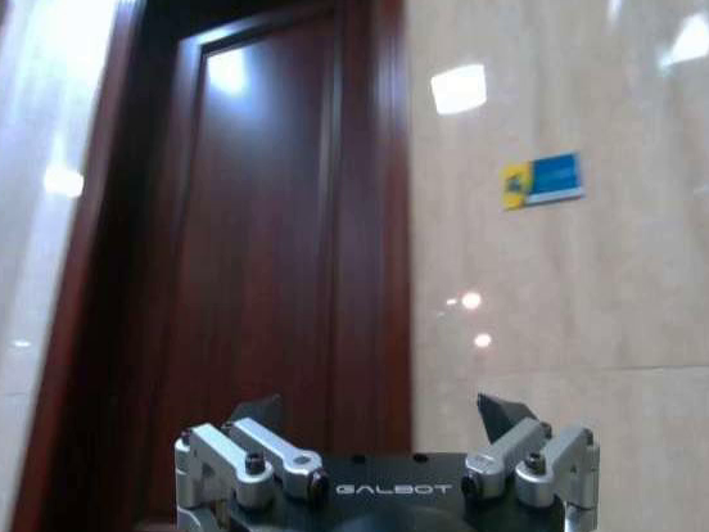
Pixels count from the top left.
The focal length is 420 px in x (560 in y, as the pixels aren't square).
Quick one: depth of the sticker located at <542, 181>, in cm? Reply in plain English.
Looking through the camera, the sticker located at <542, 181> is about 62.3 centimetres away.
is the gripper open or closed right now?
it's open
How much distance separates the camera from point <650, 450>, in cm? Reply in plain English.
Seen from the camera, point <650, 450> lies at a depth of 48.2 centimetres.
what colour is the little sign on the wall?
blue and yellow
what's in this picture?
a robot gripper is in front of a dark wooden door set in a shiny beige stone-look wall, with a small sign on the wall to the right.
